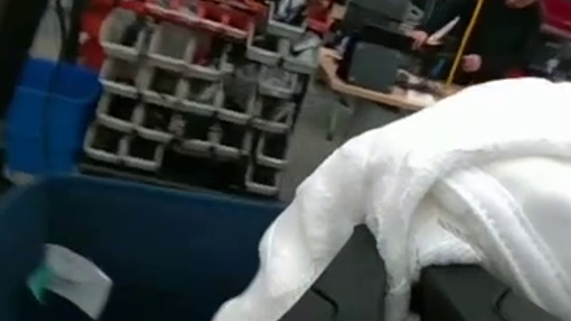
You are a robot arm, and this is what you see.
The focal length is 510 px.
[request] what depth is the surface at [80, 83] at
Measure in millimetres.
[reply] I'd say 2445 millimetres.
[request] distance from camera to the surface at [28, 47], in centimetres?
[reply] 54.1 centimetres.
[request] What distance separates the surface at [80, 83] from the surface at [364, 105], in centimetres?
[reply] ~134.6 centimetres
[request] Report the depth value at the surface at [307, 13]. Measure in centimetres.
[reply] Around 208.0 centimetres.
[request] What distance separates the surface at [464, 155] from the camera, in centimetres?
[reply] Maybe 8.8 centimetres.
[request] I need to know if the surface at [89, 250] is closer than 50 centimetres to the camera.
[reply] Yes.
